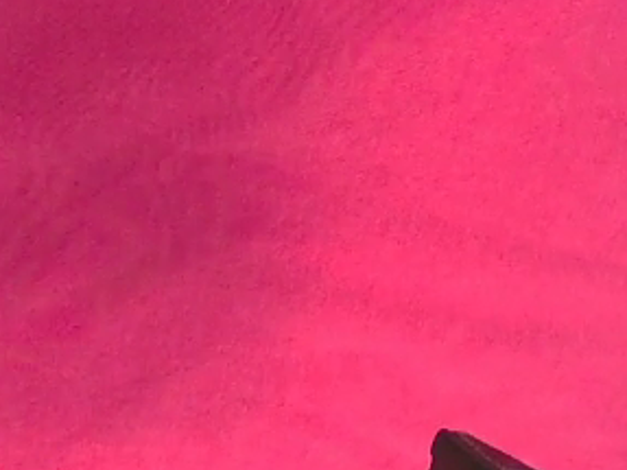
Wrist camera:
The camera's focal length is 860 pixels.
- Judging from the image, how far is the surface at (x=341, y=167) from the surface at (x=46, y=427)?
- Estimated: 3.3 inches.
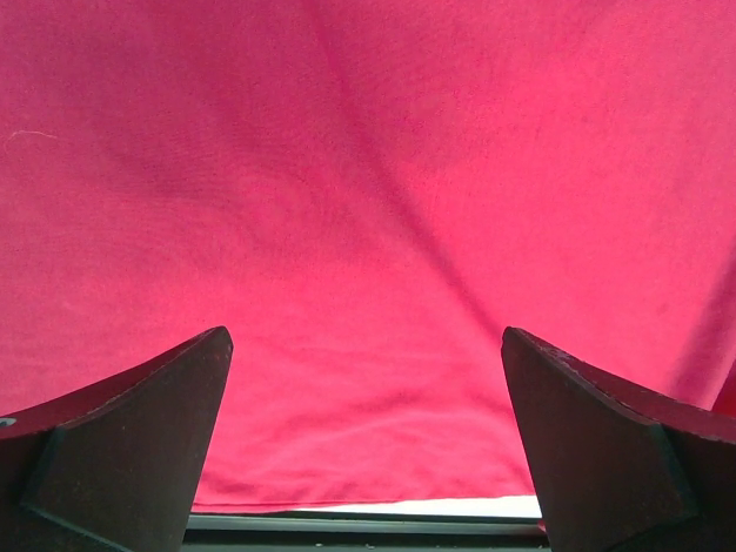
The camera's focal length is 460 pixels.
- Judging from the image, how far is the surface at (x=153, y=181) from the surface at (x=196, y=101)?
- Estimated: 1.4 inches.
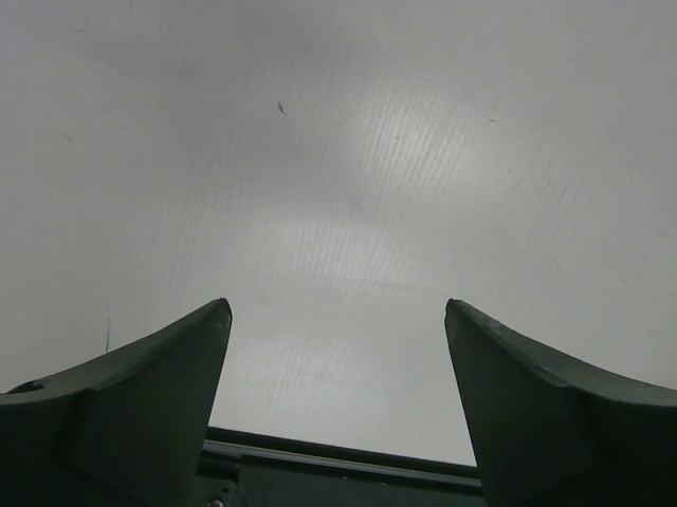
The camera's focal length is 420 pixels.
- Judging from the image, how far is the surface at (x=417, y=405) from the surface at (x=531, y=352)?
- Estimated: 11.5 inches.
